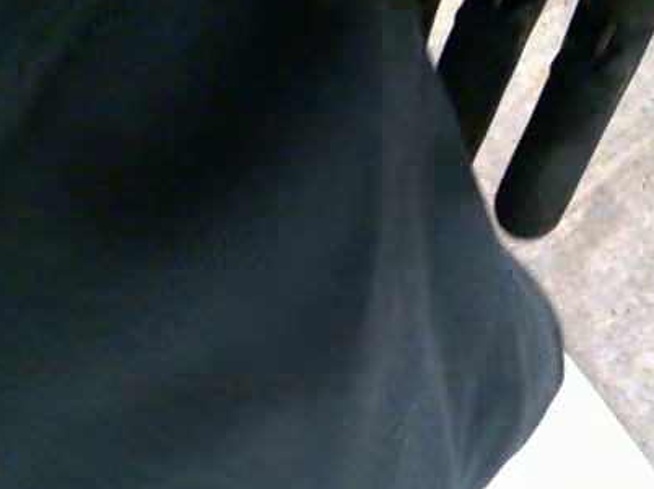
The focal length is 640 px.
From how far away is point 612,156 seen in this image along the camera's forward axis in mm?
595

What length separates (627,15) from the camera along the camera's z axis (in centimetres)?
11.0

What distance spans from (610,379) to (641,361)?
0.101 feet

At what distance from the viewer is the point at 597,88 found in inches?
4.61

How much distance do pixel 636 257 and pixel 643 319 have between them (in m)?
0.055

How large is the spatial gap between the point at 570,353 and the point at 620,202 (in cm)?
14.6

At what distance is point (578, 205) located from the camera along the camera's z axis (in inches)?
23.84

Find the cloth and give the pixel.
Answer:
(170,311)

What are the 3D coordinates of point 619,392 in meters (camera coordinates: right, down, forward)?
(0.257, 0.130, 0.564)

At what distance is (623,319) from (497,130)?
8.76 inches

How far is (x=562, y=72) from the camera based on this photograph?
120mm

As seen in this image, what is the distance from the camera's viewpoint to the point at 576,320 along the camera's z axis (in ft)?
1.938

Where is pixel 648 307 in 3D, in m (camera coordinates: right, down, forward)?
(0.282, 0.056, 0.562)

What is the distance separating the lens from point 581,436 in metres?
0.406

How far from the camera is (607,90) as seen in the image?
0.117 m
